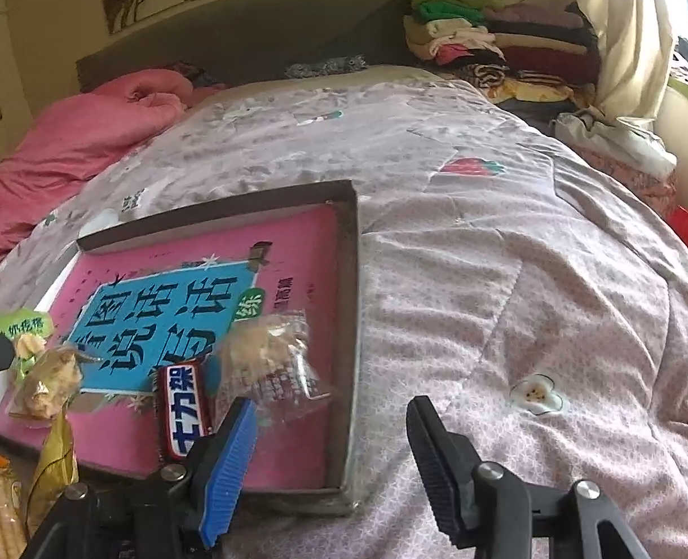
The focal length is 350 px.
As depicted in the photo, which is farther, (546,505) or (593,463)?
(593,463)

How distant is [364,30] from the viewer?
1521mm

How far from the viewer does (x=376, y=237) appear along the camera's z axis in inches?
10.03

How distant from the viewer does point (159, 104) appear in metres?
0.90

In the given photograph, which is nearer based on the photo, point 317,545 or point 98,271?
point 317,545

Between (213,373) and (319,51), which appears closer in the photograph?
(213,373)

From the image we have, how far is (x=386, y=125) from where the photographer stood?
0.53m

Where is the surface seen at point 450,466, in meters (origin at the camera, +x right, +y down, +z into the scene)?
(0.027, 0.045, 0.073)

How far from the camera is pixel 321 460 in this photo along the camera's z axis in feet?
0.41

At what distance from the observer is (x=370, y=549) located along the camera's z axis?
10.0cm

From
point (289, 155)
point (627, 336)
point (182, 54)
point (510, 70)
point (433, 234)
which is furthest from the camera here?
point (182, 54)

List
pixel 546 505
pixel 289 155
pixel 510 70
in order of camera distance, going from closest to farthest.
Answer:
pixel 546 505 < pixel 289 155 < pixel 510 70

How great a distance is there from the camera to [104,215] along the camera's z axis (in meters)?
0.38

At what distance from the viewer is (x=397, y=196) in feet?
0.98

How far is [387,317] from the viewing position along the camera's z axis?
19.3cm

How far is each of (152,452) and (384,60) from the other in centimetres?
196.7

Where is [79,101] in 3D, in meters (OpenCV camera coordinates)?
(-0.598, -0.435, 0.545)

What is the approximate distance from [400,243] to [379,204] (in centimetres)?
6.3

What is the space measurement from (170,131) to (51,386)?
0.82 meters

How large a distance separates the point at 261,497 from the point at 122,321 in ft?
0.61

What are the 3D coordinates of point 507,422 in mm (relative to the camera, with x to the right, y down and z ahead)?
(79, 67, 143)

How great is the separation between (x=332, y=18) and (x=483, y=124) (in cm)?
154.8

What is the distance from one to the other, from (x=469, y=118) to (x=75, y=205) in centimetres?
74.4
